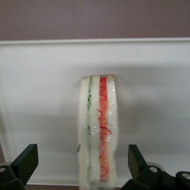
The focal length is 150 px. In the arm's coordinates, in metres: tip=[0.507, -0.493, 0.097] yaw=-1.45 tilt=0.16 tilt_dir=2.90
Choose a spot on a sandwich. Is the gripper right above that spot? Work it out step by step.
Sandwich: at (98, 131)
Going straight down, the gripper lands at: (85, 137)
Offset right in the image: about 0.015 m
Offset up in the image: about 0.008 m
Image right, in the arm's axes = (cos(yaw), sin(yaw)) = (cos(-1.45), sin(-1.45)) = (0.121, -0.993)
Image up, in the arm's axes = (-sin(yaw), cos(yaw)) = (0.993, 0.121)
Move = offset right * image right + offset up * image up = 0.015 * (0.121, -0.993) + 0.008 * (0.993, 0.121) = (0.010, -0.014) m
Goal = tip + move = (0.507, -0.493) + (0.010, -0.014) = (0.517, -0.507) m
Length of the move = sqrt(0.010^2 + (-0.014)^2) = 0.017 m
Lined up (within 0.02 m)? 0.017 < 0.02, so yes
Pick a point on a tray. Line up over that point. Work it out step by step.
Tray: at (27, 99)
Going straight down, the gripper lands at: (85, 137)
Offset right in the image: about -0.104 m
Offset up in the image: about 0.020 m
Image right, in the arm's axes = (cos(yaw), sin(yaw)) = (cos(-1.45), sin(-1.45)) = (0.121, -0.993)
Image up, in the arm's axes = (-sin(yaw), cos(yaw)) = (0.993, 0.121)
Move = offset right * image right + offset up * image up = -0.104 * (0.121, -0.993) + 0.020 * (0.993, 0.121) = (0.007, 0.106) m
Goal = tip + move = (0.507, -0.493) + (0.007, 0.106) = (0.514, -0.387) m
Length of the move = sqrt(0.007^2 + 0.106^2) = 0.106 m
Already lined up (within 0.02 m)? 0.106 >= 0.02, so no
